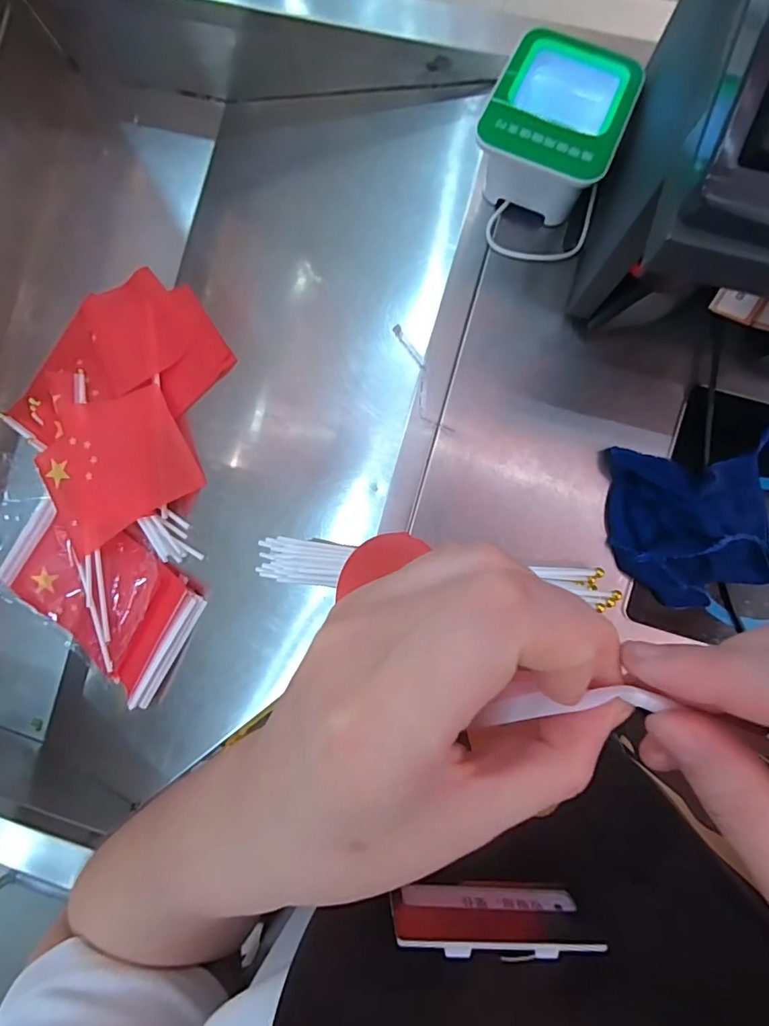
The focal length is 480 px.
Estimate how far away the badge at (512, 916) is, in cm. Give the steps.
Endpoints: (394, 937), (601, 937)
Actual size ≈ 7.1 cm
Apparent size = 601 - 394 = 207 px
Depth = focal length * actual size / apparent size = 480 * 7.1 / 207 = 16.5 cm
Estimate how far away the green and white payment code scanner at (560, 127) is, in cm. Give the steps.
Endpoints: (585, 41), (519, 207)
Actual size ≈ 15.2 cm
Apparent size = sqrt((585 - 519)^2 + (207 - 41)^2) = 179 px
Depth = focal length * actual size / apparent size = 480 * 15.2 / 179 = 40.8 cm
